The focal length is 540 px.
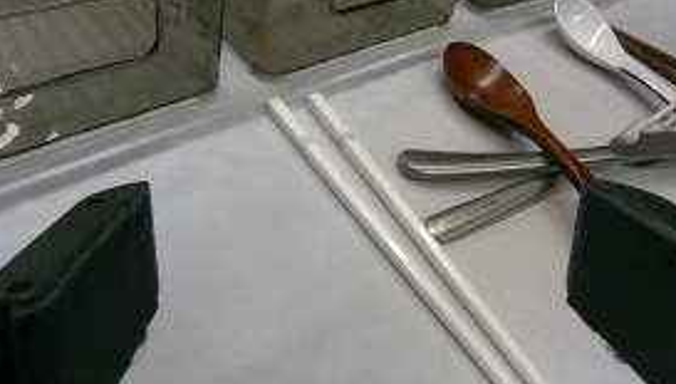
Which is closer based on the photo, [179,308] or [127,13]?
[179,308]

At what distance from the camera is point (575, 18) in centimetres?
35.6

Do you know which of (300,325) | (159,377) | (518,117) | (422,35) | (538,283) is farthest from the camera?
(422,35)

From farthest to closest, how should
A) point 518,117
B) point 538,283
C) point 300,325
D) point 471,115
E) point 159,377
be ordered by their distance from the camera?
point 471,115
point 518,117
point 538,283
point 300,325
point 159,377

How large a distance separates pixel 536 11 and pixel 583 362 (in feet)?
0.901

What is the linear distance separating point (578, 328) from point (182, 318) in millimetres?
147

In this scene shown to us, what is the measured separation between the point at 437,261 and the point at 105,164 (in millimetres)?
138

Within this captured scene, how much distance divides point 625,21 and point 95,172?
391 mm

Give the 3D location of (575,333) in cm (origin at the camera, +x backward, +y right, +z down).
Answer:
(-20.8, 9.0, 5.3)

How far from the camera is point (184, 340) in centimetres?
17.3

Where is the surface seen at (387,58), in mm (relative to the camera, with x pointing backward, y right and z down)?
(-306, 28, -77)

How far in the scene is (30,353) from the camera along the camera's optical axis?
0.200 feet

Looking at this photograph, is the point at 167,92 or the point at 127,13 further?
the point at 127,13

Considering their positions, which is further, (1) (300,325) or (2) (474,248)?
(2) (474,248)

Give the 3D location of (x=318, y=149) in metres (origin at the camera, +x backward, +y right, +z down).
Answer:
(-0.241, -0.009, -0.019)

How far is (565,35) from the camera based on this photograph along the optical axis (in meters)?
0.346

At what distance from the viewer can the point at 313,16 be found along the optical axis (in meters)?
0.255

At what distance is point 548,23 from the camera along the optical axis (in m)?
0.377

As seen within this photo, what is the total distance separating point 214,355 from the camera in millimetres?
172

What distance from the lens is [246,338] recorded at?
0.178 metres

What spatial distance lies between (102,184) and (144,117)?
0.136 feet

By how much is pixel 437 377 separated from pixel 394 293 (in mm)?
33

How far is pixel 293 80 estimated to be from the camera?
0.274 metres
